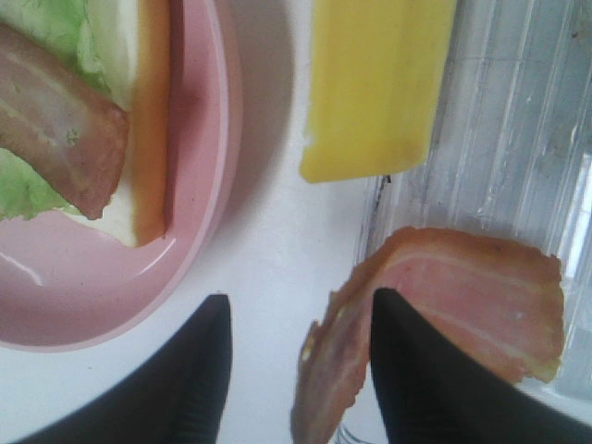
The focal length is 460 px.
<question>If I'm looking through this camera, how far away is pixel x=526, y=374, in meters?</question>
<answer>0.16</answer>
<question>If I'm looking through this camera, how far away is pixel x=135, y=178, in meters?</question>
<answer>0.17</answer>
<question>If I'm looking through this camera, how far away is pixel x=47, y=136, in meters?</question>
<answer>0.17</answer>
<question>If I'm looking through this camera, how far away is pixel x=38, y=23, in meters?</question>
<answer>0.16</answer>
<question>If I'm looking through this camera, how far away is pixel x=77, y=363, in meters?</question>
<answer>0.23</answer>
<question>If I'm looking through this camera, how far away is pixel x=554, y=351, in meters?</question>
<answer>0.16</answer>
